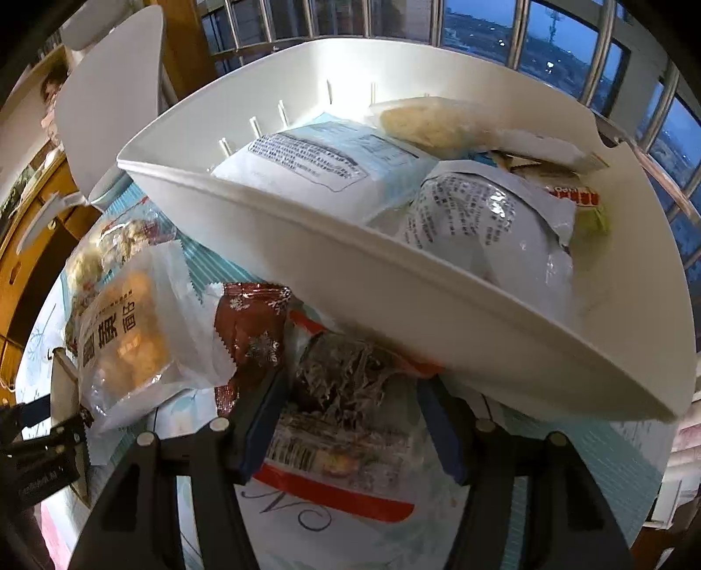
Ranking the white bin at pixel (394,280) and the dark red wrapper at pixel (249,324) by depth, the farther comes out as the dark red wrapper.
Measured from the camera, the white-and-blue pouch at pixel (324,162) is 13.6 centimeters away.
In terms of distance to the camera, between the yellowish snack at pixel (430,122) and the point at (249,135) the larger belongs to the point at (249,135).
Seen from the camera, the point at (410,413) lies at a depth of 11.0 centimeters.
